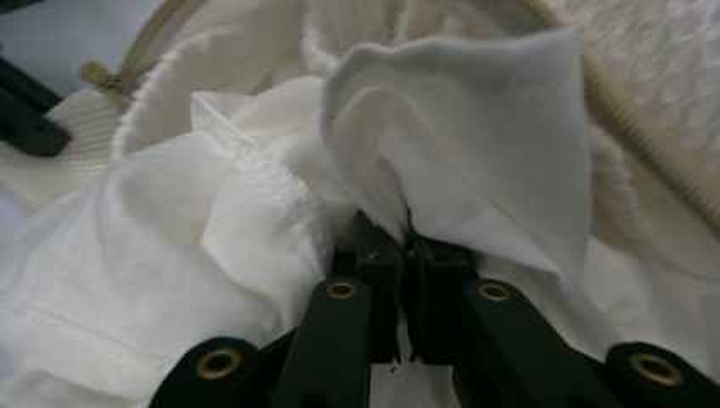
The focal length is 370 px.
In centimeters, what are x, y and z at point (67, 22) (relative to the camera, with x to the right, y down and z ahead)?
(-20.4, -12.6, 25.6)

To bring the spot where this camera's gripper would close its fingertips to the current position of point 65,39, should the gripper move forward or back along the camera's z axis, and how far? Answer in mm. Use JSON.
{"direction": "forward", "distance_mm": 134}

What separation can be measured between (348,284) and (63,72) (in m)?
0.260

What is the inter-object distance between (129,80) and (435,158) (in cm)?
14.6

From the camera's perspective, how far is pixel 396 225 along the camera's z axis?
0.300 ft

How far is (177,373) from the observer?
53 mm

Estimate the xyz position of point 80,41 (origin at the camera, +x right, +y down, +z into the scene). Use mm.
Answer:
(-187, -109, 246)

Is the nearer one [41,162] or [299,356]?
[299,356]

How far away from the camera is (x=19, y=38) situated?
24.5 cm

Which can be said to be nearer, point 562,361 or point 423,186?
point 562,361

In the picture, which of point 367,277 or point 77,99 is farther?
point 77,99

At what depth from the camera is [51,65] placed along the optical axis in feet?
0.761

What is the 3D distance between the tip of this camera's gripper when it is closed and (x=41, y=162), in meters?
0.192

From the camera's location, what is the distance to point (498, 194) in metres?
0.090

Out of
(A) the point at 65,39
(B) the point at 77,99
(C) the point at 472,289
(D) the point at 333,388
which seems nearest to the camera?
(D) the point at 333,388

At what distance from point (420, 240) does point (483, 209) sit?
0.017m

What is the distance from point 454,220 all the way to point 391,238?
0.016m

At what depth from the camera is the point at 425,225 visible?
89mm

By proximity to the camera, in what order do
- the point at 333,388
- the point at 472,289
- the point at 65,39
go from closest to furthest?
the point at 333,388, the point at 472,289, the point at 65,39

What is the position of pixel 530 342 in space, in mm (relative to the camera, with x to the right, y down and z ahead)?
(26, 21, 57)

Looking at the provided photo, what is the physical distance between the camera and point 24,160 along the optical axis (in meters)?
0.189

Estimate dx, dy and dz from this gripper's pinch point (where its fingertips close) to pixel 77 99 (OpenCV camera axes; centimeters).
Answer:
(-14.6, -5.7, 6.5)

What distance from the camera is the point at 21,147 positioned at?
174mm

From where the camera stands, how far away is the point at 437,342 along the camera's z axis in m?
0.078

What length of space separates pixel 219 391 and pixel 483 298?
47 millimetres

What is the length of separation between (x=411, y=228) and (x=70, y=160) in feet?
0.633

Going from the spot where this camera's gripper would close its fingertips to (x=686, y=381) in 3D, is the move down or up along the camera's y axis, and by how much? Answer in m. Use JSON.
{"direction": "down", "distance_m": 0.018}
